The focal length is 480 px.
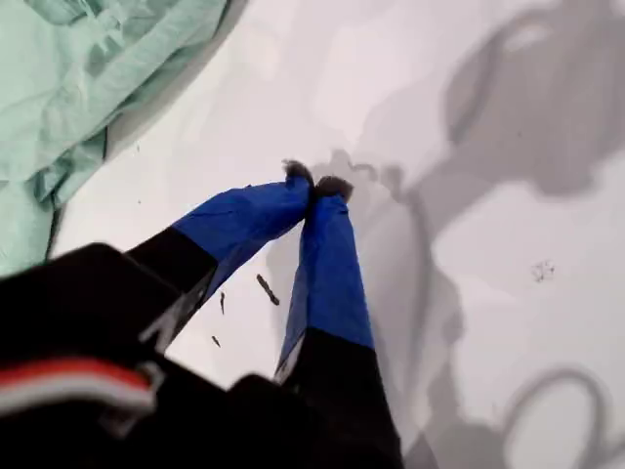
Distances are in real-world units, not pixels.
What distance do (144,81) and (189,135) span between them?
0.107 ft

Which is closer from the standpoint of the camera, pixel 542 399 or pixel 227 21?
pixel 542 399

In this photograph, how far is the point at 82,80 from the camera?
214 mm

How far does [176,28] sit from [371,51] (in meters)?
0.083

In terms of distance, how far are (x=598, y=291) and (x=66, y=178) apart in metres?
0.278

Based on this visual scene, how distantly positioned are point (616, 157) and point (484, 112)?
4.4 centimetres

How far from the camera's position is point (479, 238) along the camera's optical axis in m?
0.177

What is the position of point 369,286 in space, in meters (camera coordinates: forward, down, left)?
(0.200, 0.022, -0.025)

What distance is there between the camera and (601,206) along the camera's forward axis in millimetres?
158

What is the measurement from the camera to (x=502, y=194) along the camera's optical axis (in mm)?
173

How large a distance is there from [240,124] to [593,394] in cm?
17.8

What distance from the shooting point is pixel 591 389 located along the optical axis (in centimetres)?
16.2

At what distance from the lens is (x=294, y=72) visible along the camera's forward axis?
21.2 cm

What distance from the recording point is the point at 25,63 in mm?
294

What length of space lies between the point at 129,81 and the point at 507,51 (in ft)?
0.515

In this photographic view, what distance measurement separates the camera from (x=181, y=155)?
0.810 ft

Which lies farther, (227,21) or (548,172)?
(227,21)

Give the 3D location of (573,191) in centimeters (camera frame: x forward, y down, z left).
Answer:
(16.2, -1.5, -8.9)

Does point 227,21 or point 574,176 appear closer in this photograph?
point 574,176

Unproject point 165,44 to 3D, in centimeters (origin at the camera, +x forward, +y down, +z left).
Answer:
(20.7, -8.2, 6.2)

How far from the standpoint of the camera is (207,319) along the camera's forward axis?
24.6cm
